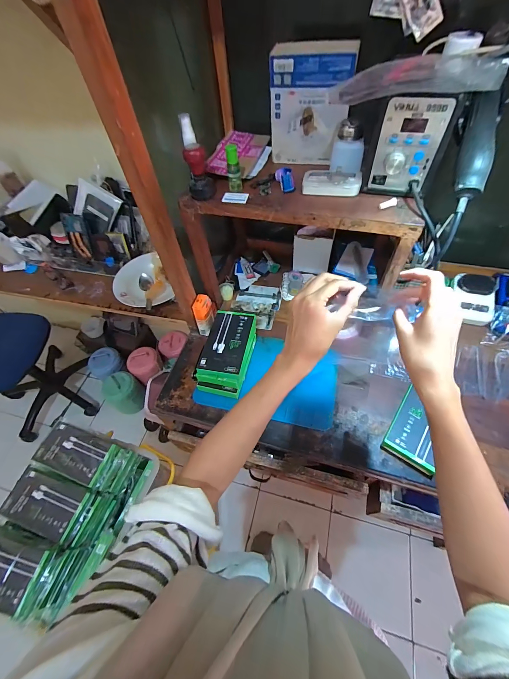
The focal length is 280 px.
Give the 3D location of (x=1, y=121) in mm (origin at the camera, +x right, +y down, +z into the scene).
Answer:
(-743, -639, 832)

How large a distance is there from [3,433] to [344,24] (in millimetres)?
1827

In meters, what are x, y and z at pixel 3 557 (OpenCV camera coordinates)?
(-0.429, 0.373, 0.484)

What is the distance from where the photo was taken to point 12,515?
1.768 ft

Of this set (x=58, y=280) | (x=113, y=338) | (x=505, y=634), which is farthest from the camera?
(x=113, y=338)

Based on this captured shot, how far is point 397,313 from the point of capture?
33.7cm

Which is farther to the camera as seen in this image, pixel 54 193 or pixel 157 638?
pixel 54 193

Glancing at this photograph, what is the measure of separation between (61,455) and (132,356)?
0.758m

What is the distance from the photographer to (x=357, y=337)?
67.3cm

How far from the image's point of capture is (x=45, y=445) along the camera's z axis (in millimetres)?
606

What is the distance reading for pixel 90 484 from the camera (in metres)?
0.570

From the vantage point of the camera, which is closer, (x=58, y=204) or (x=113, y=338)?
(x=58, y=204)

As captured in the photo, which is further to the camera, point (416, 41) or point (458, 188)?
point (416, 41)

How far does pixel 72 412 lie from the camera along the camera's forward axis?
140.4cm

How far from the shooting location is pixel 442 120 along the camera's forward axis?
14.66 inches

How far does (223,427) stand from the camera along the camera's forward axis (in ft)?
1.175

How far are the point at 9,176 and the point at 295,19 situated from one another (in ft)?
2.821

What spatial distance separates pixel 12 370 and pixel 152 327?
1.934 ft

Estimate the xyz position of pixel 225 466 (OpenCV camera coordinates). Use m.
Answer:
(-0.036, 0.155, 0.344)

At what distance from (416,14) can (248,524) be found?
56.33 inches

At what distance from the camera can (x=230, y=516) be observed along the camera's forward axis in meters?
1.149

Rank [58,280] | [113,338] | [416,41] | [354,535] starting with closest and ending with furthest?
[416,41]
[58,280]
[354,535]
[113,338]

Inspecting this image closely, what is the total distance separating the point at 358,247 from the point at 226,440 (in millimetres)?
591
